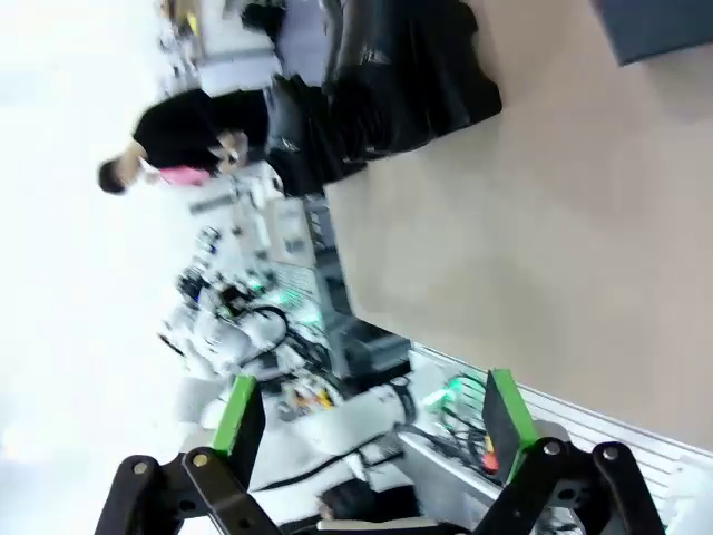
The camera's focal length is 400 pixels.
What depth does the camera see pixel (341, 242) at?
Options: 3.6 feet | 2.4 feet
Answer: 3.6 feet
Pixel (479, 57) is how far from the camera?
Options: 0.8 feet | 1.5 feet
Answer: 1.5 feet
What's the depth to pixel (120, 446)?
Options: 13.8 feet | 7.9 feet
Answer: 13.8 feet
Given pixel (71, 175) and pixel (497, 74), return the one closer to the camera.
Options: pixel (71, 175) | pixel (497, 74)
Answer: pixel (497, 74)
